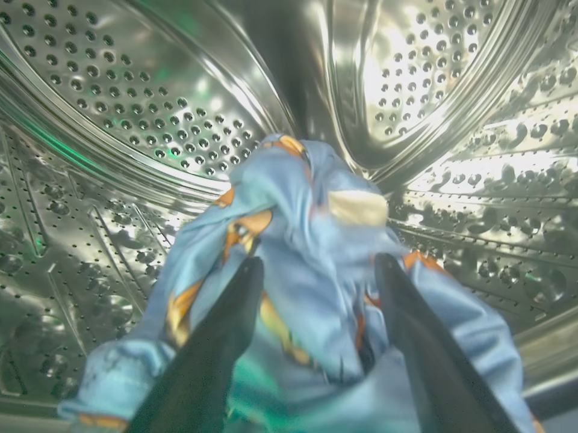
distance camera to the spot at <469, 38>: 0.254m
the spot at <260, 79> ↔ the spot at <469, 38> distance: 0.194m
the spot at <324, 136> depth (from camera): 0.299m
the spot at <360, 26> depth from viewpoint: 0.241m
